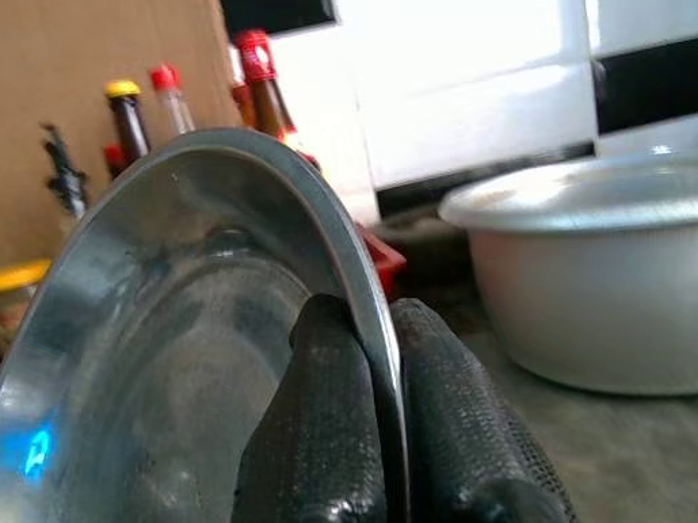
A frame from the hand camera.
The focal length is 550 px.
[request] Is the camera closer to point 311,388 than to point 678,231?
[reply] yes
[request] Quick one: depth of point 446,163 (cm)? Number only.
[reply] 69.5
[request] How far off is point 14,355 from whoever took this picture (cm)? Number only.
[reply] 18.4
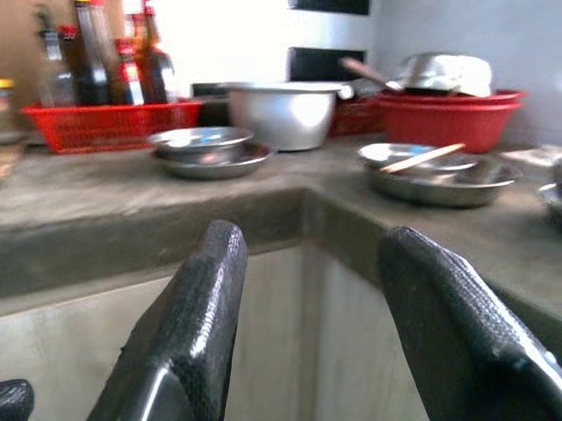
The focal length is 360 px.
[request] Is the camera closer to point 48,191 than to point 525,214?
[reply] no
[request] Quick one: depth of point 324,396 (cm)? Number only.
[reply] 61.1
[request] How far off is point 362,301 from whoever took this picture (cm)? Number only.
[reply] 45.4
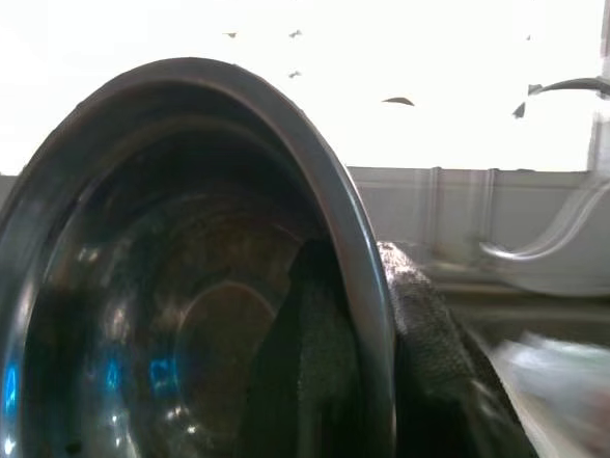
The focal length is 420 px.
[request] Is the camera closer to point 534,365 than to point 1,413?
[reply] no
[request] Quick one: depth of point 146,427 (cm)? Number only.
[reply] 14.7
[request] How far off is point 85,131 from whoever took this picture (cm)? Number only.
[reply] 12.5
